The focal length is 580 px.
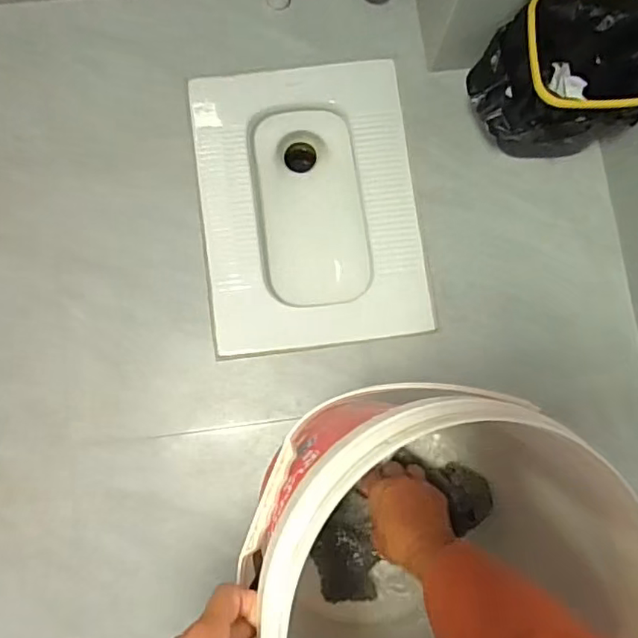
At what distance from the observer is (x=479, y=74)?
3.556 ft

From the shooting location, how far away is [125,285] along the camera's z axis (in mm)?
1212

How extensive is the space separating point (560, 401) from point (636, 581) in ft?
2.760

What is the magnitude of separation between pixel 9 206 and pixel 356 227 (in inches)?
29.64

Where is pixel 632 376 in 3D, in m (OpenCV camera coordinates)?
(0.649, 0.118, 1.193)

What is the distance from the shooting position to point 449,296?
1.187m

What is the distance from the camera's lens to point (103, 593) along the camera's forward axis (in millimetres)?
1113

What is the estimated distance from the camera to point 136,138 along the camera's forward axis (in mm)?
1277

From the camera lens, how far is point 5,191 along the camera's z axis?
125.0 cm

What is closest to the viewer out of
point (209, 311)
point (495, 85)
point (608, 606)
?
point (608, 606)

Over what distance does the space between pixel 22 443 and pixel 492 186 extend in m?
1.074

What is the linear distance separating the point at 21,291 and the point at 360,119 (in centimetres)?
80.1

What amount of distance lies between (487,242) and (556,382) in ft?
1.067

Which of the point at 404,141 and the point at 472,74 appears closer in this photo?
the point at 472,74

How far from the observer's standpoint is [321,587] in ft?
1.933

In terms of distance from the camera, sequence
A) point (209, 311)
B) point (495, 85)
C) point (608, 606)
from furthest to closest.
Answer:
point (209, 311) → point (495, 85) → point (608, 606)

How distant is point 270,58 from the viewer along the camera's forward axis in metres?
1.319

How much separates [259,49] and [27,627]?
129.0 cm

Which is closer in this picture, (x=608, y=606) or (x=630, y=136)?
(x=608, y=606)

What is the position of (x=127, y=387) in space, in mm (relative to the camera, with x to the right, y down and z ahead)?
(-387, 138, 1166)

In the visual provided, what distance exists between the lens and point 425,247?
1.209m

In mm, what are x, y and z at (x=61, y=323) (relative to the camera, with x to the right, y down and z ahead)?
(-531, 8, 1188)

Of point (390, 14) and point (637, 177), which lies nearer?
point (637, 177)
